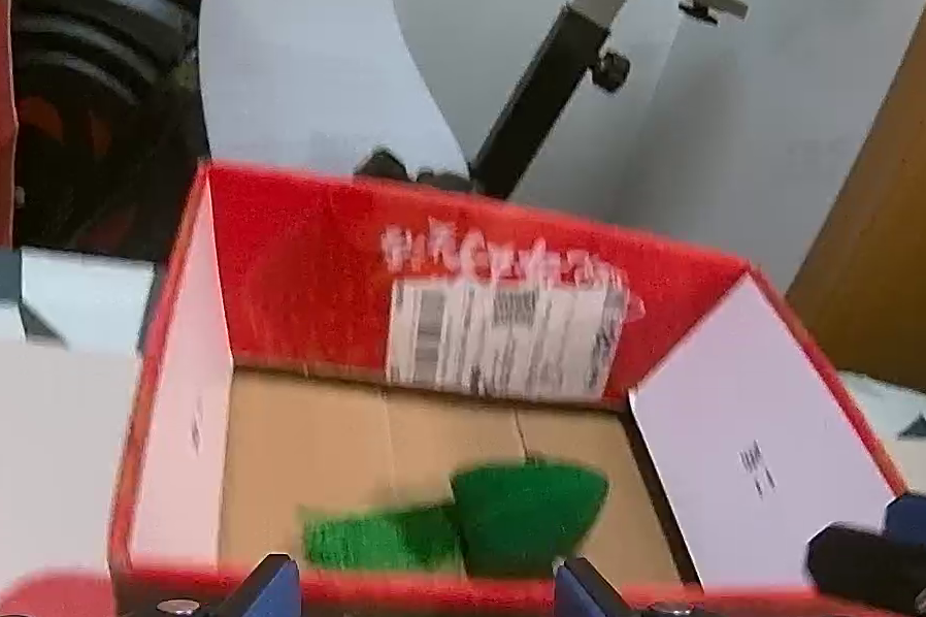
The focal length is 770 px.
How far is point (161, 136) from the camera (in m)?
0.839
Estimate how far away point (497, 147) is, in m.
0.920
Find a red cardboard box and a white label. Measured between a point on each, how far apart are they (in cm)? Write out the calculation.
Red cardboard box: pixel (345, 339), depth ≈ 40.5 cm
White label: pixel (505, 339), depth ≈ 41.7 cm
Offset in the image plane ≈ 8.5 cm
Depth offset = 41.7 - 40.5 = 1.2 cm
Straight-line distance = √(offset in the image plane² + depth offset²) = √(8.5² + 1.2²) = 8.6 cm
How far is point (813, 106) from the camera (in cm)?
75.7
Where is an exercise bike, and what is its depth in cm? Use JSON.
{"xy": [110, 130], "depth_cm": 83.3}
